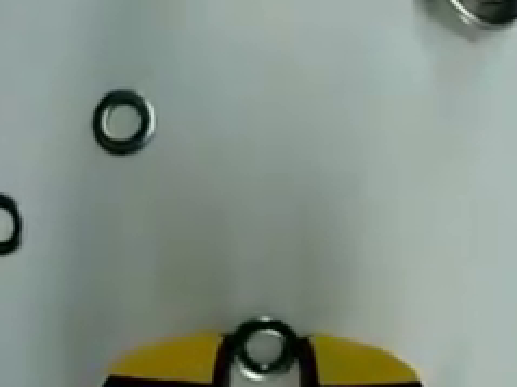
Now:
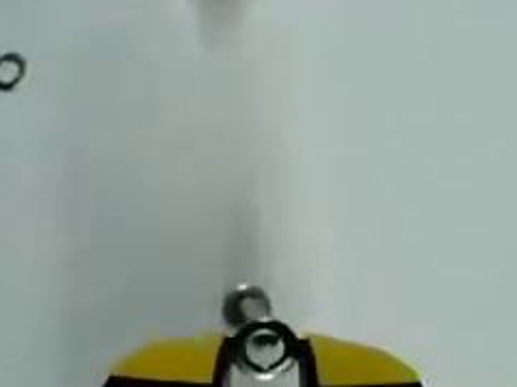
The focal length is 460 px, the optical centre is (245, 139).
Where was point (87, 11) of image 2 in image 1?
[252, 40]
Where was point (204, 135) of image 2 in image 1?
[422, 264]
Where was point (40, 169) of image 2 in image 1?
[164, 293]
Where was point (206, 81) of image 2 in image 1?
[433, 181]
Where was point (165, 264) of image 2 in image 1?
out of view
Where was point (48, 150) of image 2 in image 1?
[180, 265]
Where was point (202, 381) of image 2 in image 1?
on the gripper
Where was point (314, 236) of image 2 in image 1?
out of view
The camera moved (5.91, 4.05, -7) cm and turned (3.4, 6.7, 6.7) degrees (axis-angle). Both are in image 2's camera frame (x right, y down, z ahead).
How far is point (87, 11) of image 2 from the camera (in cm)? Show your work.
In image 1: (252, 40)
Lens distortion: too large to triangulate
Depth ≈ 20.5 cm
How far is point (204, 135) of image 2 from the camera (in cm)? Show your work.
In image 1: (422, 264)
Lens distortion: too large to triangulate
Depth ≈ 19.7 cm
